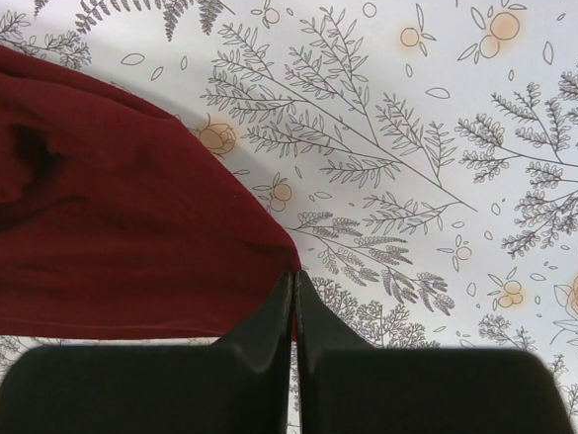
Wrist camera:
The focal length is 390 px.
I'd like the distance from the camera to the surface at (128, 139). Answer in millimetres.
That's 182 mm.

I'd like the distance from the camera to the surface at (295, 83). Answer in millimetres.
Close to 192 mm.

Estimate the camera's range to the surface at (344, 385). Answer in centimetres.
Close to 3.2 cm.

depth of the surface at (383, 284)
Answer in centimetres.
Roughly 22.4 cm from the viewpoint.

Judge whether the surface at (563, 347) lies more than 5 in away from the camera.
Yes

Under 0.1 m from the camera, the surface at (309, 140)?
No

